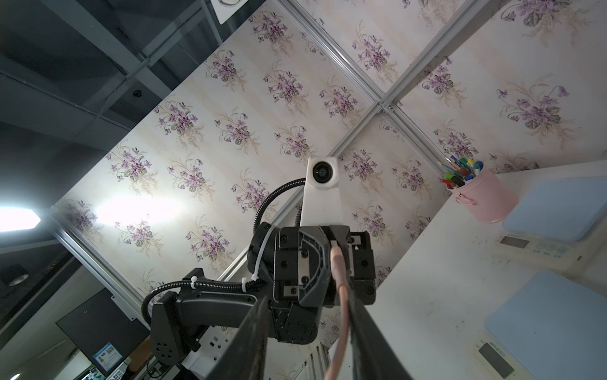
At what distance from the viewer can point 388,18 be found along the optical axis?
1.876ft

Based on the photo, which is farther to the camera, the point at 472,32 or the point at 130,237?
the point at 130,237

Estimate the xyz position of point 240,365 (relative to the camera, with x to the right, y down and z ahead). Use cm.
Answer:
(-1.9, 4.8, 6.1)

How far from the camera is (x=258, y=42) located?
769 mm

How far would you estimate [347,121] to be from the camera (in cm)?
76.5

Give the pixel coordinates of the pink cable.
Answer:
[339,273]

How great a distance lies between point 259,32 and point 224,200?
1.897 feet

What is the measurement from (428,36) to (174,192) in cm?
85.1

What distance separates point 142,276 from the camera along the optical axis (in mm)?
692

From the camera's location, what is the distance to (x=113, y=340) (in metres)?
0.724

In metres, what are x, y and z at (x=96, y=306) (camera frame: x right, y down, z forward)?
(-0.735, 0.384, 0.748)

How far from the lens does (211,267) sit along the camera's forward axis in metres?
0.707

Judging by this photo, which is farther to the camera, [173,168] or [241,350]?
[173,168]

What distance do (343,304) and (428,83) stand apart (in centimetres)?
70.9

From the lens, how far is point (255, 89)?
0.756 m

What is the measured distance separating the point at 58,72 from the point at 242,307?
3047mm

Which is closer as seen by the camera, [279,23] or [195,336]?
[195,336]

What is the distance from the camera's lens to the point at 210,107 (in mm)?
743
